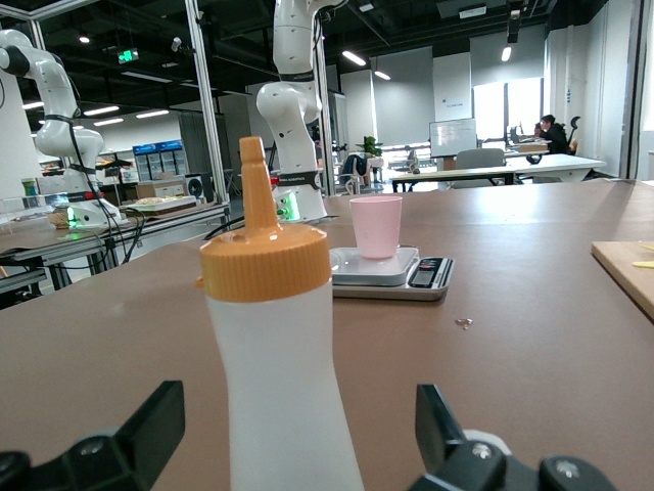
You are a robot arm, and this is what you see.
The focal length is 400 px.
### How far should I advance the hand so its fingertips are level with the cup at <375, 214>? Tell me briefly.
Looks like 389 millimetres.

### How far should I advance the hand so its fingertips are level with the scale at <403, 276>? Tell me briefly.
Looks like 341 millimetres.

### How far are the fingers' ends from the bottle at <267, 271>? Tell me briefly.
57 millimetres.

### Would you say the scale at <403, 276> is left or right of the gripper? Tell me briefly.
Pretty sure it's right.

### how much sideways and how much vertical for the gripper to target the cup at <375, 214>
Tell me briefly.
It needs 77 millimetres right and 60 millimetres up.

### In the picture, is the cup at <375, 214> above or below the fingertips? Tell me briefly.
The cup at <375, 214> appears above the fingertips in the picture.

